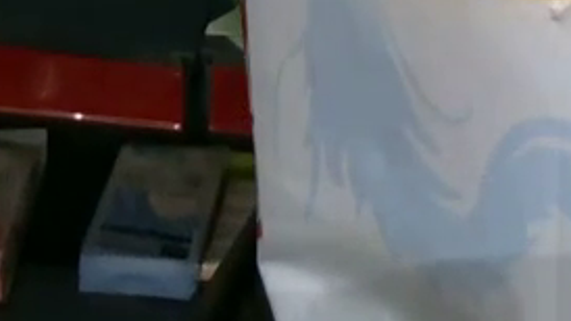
[INFO] distance from camera to the spot at (63, 207): 84.3 centimetres
[INFO] the spot at (157, 263) z-depth: 76.8 centimetres
[INFO] the spot at (51, 286) depth: 78.6 centimetres
